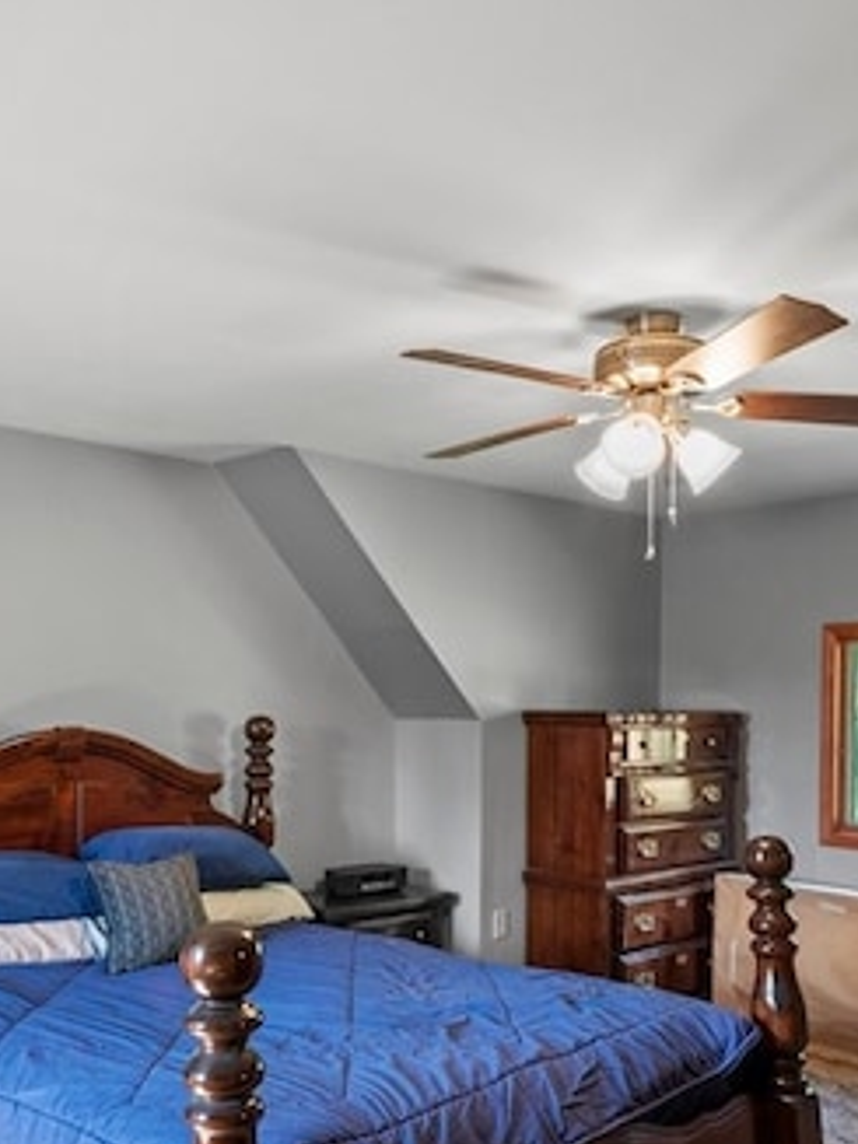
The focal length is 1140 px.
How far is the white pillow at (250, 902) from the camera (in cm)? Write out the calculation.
Edge pixels: (204, 914), (307, 899)
Real size ≈ 35.4 cm
Size in the image = √((307 − 204)² + (914 − 899)²) = 104 px
Depth = focal length × real size / size in the image = 1140 × 35.4 / 104 = 388.0 cm
